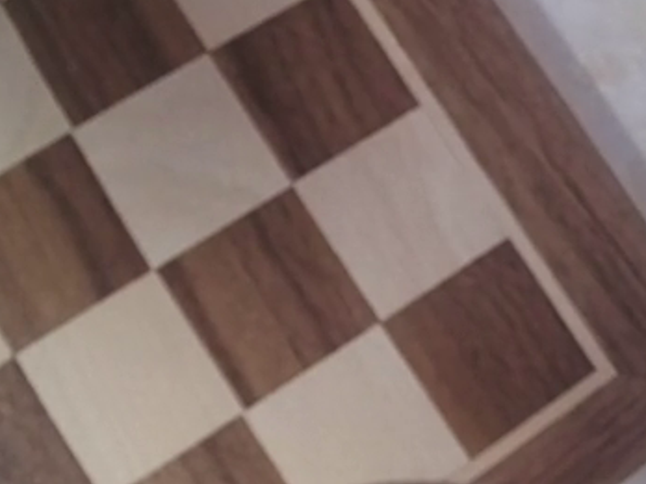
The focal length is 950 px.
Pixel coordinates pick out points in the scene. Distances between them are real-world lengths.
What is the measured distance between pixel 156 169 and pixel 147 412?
0.146 ft

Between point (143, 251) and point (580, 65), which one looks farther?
point (580, 65)

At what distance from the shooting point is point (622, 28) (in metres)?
0.213

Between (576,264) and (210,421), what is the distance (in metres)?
0.075

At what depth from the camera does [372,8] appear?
0.184 meters

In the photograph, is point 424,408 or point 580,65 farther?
point 580,65

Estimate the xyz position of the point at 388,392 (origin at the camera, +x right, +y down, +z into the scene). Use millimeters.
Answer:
(12, 28, 173)

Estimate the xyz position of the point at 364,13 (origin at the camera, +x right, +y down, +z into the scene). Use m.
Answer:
(0.008, -0.045, 0.183)

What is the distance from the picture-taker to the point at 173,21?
0.180 meters

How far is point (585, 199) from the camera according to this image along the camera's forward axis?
0.181m

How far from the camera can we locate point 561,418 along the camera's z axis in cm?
17.5

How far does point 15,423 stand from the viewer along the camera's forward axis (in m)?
0.167

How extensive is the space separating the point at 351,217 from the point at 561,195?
0.137 feet

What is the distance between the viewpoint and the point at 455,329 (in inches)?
6.92

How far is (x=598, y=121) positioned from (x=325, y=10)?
0.071m

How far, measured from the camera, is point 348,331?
174mm

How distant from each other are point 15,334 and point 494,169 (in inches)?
3.74

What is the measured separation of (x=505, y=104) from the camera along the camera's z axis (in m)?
0.183

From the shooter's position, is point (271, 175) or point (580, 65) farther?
point (580, 65)

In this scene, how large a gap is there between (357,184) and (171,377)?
49 mm

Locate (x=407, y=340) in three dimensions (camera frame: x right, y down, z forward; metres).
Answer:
(0.016, 0.018, 0.175)
